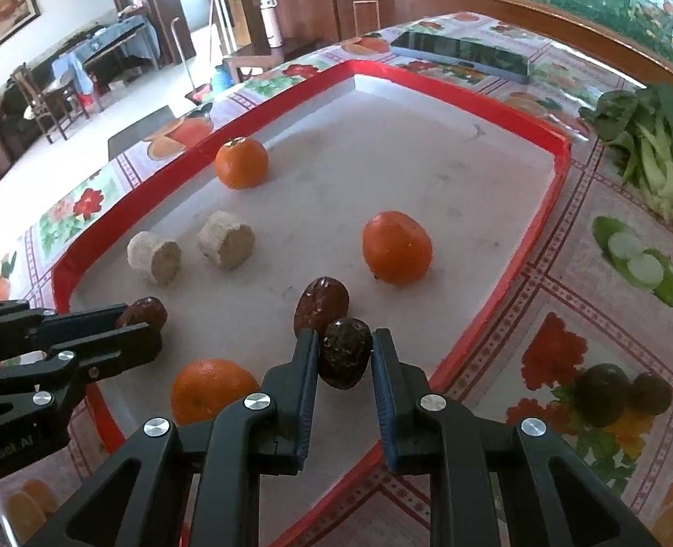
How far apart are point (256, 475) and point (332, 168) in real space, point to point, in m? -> around 0.183 m
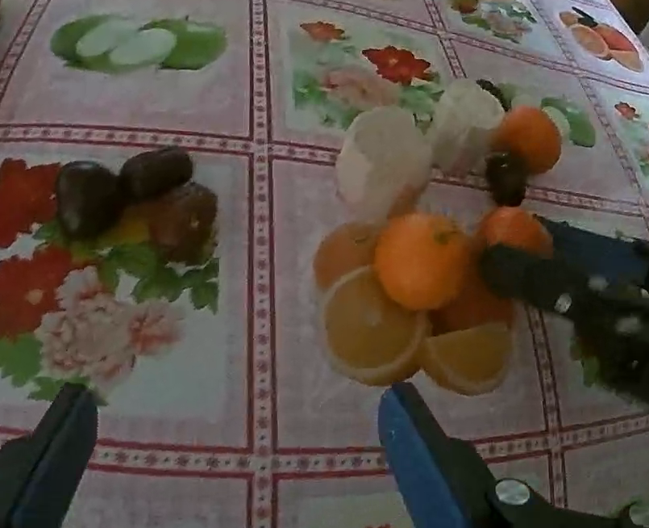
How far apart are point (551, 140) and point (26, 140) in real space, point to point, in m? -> around 0.242 m
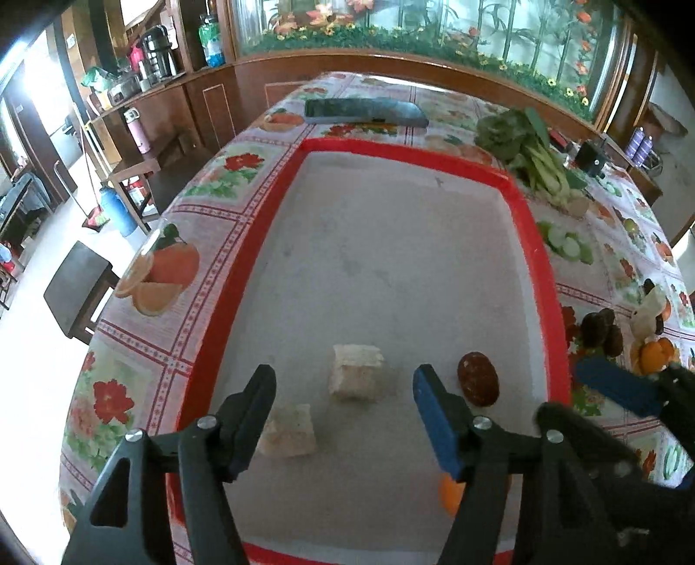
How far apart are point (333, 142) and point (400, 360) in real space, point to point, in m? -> around 0.192 m
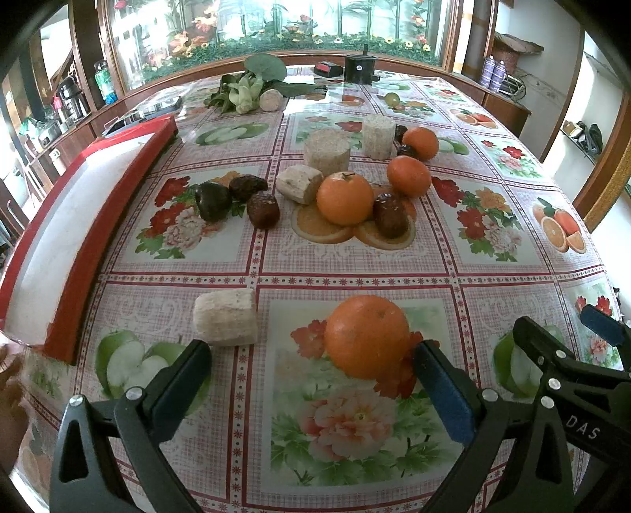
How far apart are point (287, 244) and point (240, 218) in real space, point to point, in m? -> around 0.041 m
